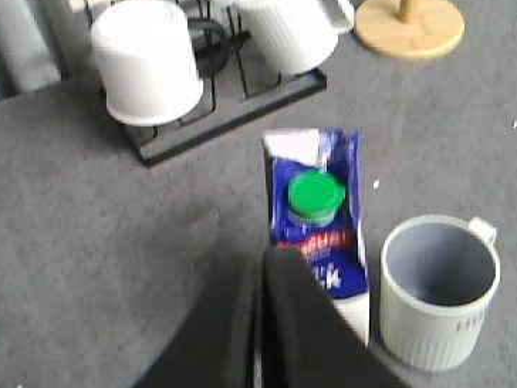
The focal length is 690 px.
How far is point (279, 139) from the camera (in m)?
0.46
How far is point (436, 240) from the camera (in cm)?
54.4
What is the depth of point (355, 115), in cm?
75.8
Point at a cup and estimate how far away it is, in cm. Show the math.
Position in the image: (439, 259)
Edges: (437, 370), (441, 217)
Size in the image = √((441 - 437)² + (370 - 217)²) = 153 px
Real size ≈ 11.8 cm
Depth = focal length · real size / size in the image = 690 · 11.8 / 153 = 53.2 cm
